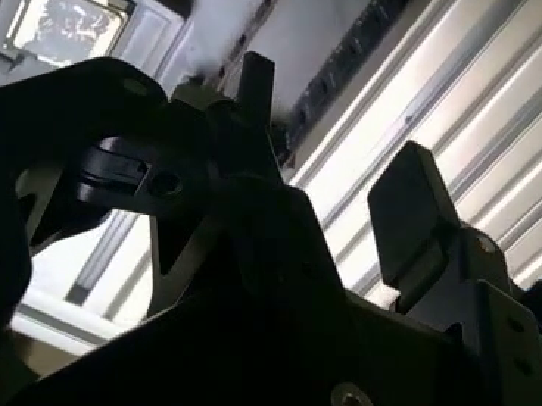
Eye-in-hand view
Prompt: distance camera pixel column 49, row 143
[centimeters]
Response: ~8.7 centimeters

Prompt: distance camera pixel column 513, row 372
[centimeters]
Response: ~8.0 centimeters

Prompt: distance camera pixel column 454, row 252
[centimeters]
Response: ~11.4 centimeters

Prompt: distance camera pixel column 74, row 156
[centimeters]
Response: ~9.1 centimeters

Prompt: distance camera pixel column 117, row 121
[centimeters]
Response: ~9.7 centimeters

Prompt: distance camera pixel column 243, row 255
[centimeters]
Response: ~8.4 centimeters

